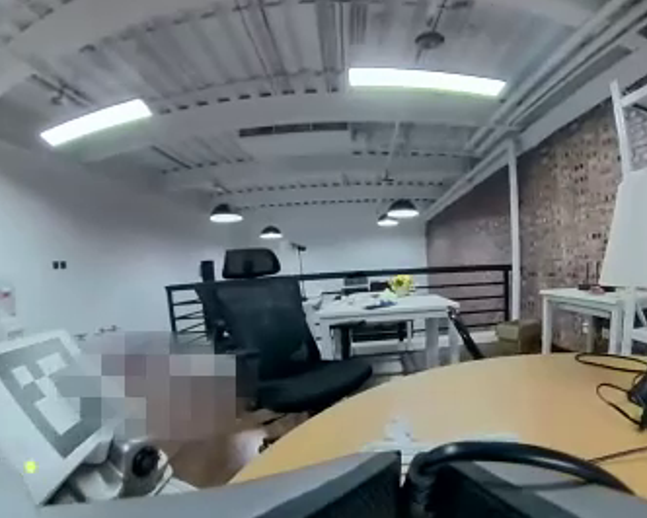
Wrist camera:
camera range to the surface at x=264, y=254 = 5.6ft
the surface at x=525, y=135 vs the surface at x=273, y=386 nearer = the surface at x=273, y=386
farthest of the surface at x=166, y=185 and the surface at x=445, y=100 = the surface at x=166, y=185
the surface at x=445, y=100–the surface at x=166, y=185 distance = 13.7ft
distance to the surface at x=332, y=415 minus distance to the surface at x=646, y=238 = 0.7ft
